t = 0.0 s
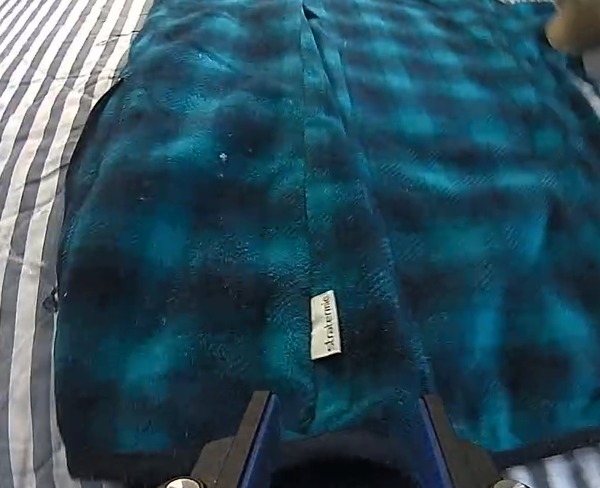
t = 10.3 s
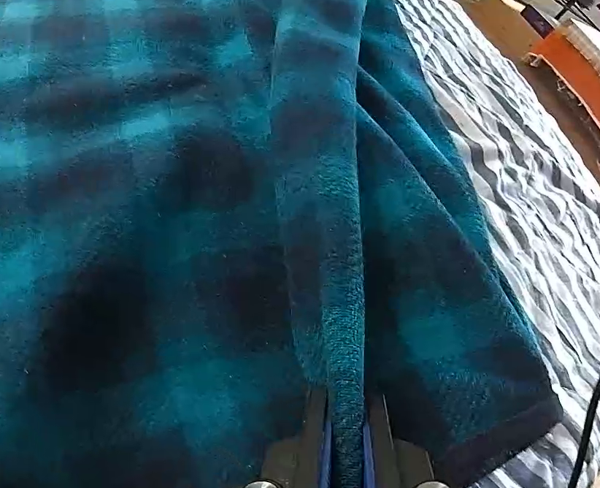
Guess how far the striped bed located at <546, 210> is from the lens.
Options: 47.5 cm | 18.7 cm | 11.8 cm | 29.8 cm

29.8 cm

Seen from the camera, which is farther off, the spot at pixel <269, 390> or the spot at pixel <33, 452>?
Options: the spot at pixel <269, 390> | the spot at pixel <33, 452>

the spot at pixel <269, 390>

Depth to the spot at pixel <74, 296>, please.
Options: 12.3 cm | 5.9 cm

12.3 cm

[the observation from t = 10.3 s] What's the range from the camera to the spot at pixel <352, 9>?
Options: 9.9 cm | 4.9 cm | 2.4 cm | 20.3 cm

20.3 cm

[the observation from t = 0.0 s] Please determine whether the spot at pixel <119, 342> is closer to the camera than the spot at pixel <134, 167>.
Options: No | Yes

Yes

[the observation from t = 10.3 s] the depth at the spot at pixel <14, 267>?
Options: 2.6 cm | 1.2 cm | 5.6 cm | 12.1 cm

12.1 cm

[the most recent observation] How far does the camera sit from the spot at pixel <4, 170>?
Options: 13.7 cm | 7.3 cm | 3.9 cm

13.7 cm

